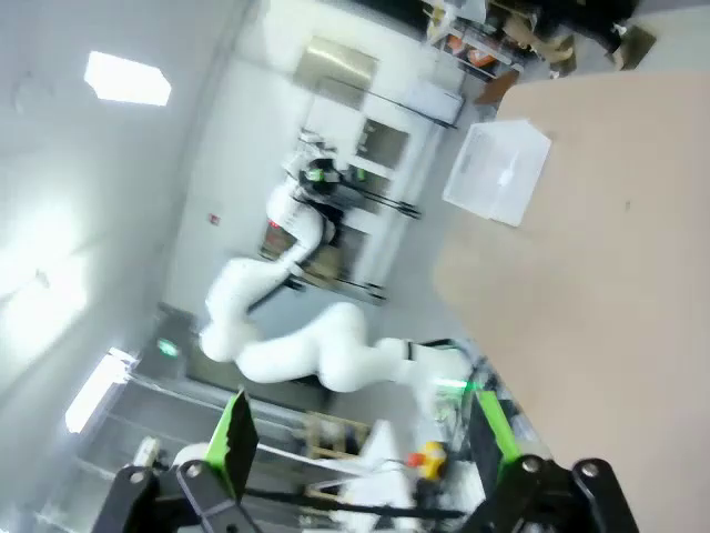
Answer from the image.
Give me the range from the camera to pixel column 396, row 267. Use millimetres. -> Roughly 4171 millimetres.
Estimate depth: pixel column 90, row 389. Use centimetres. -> 279.6 centimetres from the camera.
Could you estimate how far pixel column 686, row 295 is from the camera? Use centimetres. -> Roughly 34.8 centimetres.
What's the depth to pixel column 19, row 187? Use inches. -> Looks like 56.9 inches.
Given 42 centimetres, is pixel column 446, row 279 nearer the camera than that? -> no
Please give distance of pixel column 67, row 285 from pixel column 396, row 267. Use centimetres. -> About 307.2 centimetres apart.
